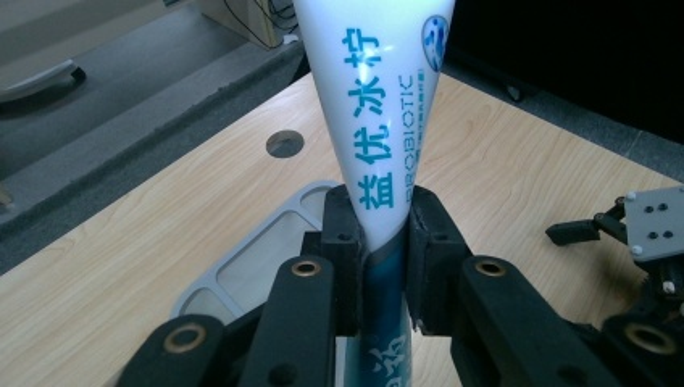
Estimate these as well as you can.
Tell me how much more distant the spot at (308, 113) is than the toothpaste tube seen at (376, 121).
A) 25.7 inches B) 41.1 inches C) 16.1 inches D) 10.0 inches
C)

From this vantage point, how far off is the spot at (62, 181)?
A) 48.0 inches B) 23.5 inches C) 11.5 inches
A)

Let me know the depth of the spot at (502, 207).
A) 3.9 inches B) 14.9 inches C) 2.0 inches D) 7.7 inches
B)

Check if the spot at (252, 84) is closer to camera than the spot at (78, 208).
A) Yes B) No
B)

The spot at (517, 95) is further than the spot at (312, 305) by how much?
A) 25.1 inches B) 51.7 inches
B)

